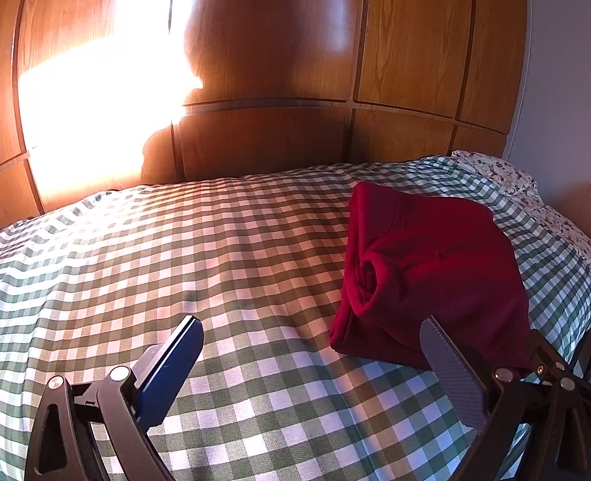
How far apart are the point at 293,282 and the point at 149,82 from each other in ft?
1.519

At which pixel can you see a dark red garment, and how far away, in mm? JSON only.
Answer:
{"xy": [431, 275], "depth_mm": 193}

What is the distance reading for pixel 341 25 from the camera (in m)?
0.417

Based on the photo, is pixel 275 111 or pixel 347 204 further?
pixel 275 111

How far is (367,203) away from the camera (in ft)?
0.965

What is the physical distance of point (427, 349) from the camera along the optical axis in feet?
0.300

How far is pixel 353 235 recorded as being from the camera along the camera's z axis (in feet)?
0.920

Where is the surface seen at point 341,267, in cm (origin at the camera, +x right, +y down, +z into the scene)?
(5.2, 3.1, 30.0)

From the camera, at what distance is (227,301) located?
0.819ft

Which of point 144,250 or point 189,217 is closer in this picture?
point 144,250

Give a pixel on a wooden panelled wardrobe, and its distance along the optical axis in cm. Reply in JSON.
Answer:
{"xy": [266, 64], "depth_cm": 44.1}

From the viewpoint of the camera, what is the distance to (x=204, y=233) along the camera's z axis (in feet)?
1.109

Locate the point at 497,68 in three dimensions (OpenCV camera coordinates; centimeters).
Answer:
(67.5, -59.3, 55.2)

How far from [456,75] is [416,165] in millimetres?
327

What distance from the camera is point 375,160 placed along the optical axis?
2.160ft

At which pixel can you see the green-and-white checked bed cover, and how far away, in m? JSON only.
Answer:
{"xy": [224, 258], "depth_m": 0.302}

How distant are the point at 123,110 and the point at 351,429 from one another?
0.605 metres

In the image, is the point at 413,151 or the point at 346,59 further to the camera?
the point at 413,151

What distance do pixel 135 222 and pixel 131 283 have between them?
13.6 centimetres

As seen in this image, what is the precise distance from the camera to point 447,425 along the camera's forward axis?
0.149 meters
